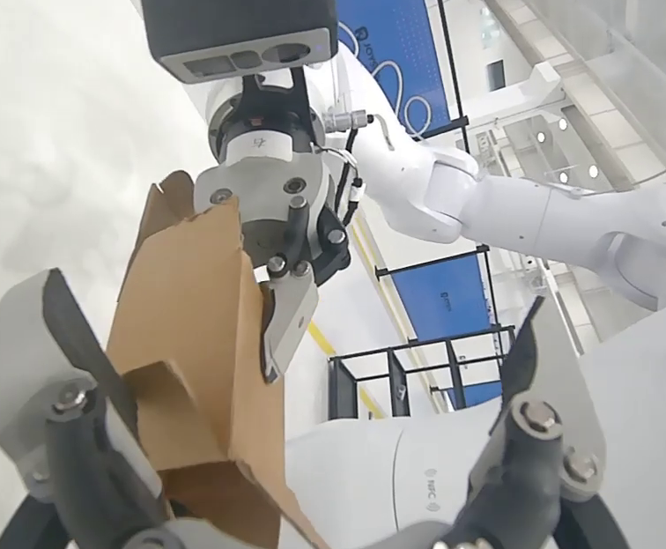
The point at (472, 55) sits five thousand five hundred forty-three millimetres from the camera.
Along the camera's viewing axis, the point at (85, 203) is three hundred seventy-eight millimetres out.
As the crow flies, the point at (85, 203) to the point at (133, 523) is three hundred eighty-seven millimetres.
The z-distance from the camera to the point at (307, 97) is two hundred forty-one millimetres.
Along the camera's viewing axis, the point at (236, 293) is one hundred fifty-nine millimetres out.
